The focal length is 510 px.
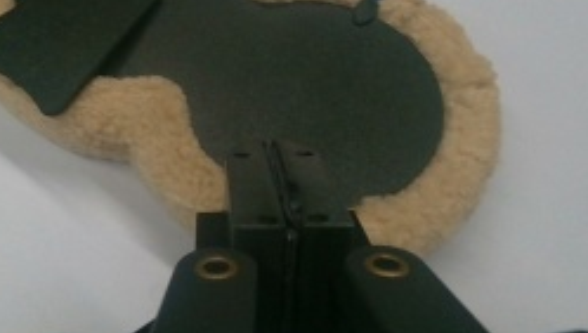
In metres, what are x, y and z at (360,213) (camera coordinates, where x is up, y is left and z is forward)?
(-0.014, -0.019, 0.162)

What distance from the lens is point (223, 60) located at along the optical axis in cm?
18.6

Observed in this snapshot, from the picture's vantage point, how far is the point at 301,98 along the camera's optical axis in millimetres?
183

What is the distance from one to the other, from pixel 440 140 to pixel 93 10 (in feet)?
0.439

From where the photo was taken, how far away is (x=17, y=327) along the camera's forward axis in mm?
158

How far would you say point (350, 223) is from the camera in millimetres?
83

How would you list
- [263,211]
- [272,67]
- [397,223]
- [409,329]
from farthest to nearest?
[272,67] → [397,223] → [263,211] → [409,329]

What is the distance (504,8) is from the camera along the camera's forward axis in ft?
0.827

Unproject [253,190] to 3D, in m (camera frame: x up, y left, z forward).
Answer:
(-0.004, 0.007, 0.092)

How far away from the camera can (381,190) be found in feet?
0.552

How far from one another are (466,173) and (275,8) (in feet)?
0.307

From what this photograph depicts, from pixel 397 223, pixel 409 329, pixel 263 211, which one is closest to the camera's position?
pixel 409 329

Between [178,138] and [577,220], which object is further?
[577,220]

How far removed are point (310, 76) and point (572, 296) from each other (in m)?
0.118

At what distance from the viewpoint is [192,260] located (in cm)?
7.5

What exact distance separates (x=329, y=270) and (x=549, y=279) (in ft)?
0.459

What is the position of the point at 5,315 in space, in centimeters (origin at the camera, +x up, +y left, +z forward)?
(-5.0, 9.5, 15.9)

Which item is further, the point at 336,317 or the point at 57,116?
the point at 57,116

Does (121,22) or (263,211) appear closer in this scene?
(263,211)

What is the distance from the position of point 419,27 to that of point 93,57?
4.77 inches

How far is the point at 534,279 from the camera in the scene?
19.2 cm

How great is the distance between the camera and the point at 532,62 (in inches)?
9.40
